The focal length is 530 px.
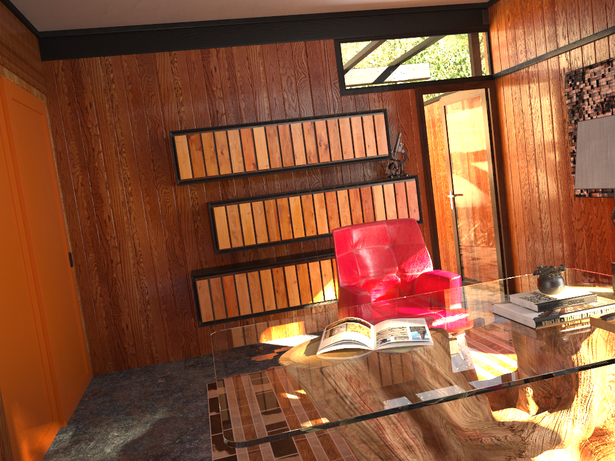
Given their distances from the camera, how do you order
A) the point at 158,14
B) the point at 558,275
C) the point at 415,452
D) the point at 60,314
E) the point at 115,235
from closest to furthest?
the point at 415,452 → the point at 558,275 → the point at 60,314 → the point at 158,14 → the point at 115,235

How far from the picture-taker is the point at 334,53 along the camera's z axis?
4318 mm

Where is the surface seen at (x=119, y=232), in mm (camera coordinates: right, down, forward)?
(-1435, 16, 4059)

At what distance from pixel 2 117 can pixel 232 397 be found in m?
2.29

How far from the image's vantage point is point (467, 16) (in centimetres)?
453

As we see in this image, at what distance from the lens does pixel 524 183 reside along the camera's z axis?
14.5 ft

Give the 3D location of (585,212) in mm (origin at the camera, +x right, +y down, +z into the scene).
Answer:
(1975, -126, 3787)

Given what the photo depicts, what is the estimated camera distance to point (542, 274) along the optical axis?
6.84 ft

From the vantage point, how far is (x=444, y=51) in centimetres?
454

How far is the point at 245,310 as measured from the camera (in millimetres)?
3984

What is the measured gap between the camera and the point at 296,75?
4267 mm

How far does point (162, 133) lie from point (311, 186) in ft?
4.06

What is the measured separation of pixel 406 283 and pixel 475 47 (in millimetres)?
2447

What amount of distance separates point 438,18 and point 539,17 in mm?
838

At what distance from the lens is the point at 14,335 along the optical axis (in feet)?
8.85

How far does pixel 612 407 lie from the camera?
6.79ft

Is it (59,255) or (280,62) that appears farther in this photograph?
(280,62)

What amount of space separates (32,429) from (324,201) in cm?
238

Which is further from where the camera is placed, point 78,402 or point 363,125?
point 363,125

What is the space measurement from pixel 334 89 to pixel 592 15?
1.87 meters

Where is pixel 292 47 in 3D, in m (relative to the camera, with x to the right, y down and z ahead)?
(-0.12, -1.46, 4.24)

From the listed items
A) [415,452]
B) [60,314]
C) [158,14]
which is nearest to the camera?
[415,452]

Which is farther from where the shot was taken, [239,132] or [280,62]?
[280,62]
